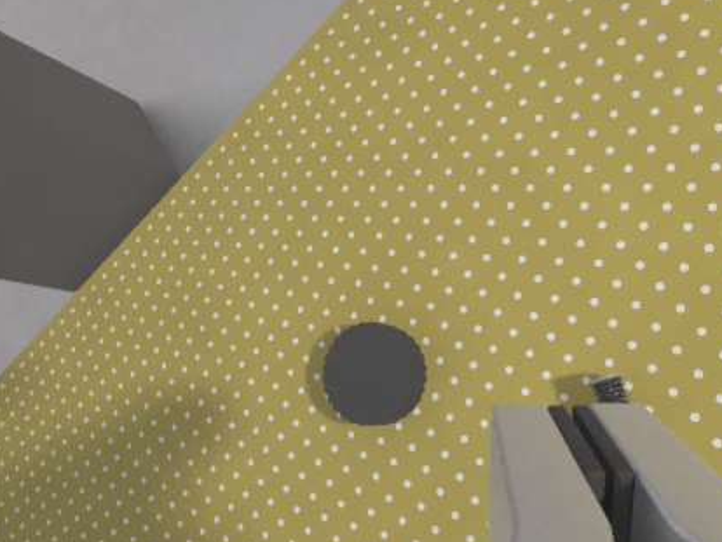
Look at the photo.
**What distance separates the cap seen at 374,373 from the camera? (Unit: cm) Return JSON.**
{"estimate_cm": 25.7}

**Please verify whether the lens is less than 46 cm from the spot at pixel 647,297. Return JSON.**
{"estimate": true}

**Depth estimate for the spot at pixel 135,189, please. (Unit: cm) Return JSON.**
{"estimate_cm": 153.7}

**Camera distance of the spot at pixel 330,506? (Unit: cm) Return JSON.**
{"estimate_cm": 27.1}

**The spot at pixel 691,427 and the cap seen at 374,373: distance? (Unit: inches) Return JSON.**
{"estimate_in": 4.5}

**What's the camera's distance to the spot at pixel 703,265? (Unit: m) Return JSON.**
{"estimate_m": 0.217}

